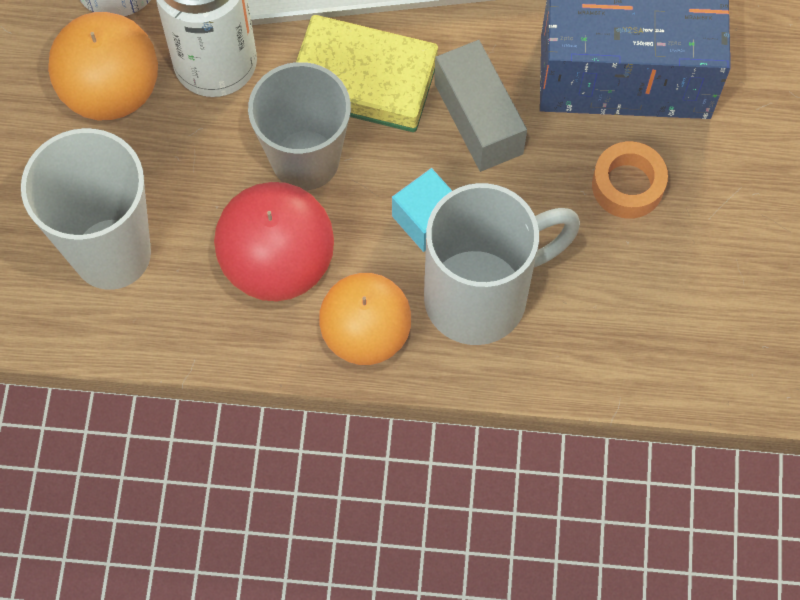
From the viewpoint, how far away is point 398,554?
1.889m

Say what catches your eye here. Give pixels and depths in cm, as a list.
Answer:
- block [418, 205]: 109.4 cm
- box [634, 57]: 108.9 cm

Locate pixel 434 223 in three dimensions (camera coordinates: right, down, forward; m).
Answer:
(0.022, -0.048, 1.022)

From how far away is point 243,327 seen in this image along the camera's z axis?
1.099 meters

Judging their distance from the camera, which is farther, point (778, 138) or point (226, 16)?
point (778, 138)

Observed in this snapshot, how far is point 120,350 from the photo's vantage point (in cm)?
109.3

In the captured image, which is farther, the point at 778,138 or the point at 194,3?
the point at 778,138

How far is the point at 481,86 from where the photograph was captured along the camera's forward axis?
3.678 feet

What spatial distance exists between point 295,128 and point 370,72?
0.216ft

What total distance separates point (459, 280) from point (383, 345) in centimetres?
8.2

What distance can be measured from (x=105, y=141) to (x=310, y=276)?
157mm

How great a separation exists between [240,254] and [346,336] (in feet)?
0.284

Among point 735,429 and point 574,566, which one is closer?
point 735,429

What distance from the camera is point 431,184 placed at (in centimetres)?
110.0

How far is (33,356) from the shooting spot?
1092 millimetres

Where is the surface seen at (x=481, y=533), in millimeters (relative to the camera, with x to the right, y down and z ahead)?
(95, 273, 1898)

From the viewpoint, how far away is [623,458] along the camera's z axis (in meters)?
1.931

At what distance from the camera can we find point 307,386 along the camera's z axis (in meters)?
1.084
